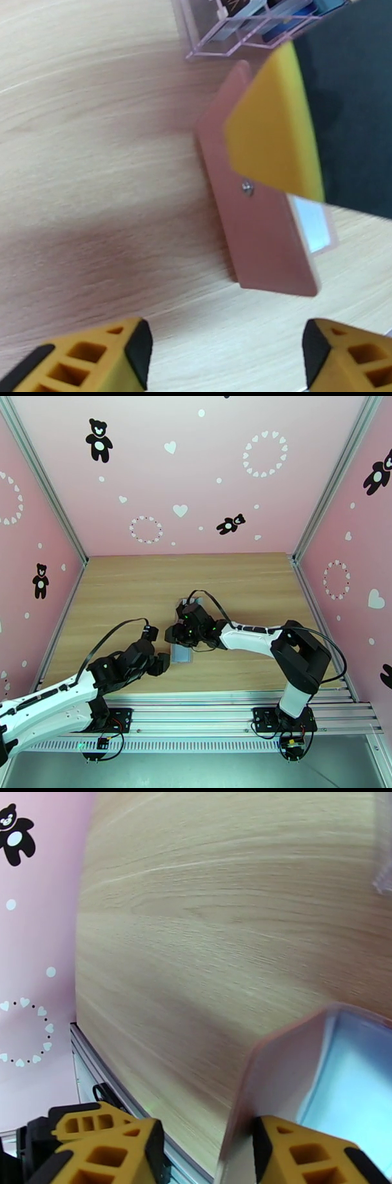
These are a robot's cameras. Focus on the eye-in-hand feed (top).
The scene depth at the credit cards located at x=234, y=3 is 6.5 inches.
The planar move that aligns the end effector with the credit cards located at x=234, y=3 is 0.3 inches to the right and 5.0 inches up.
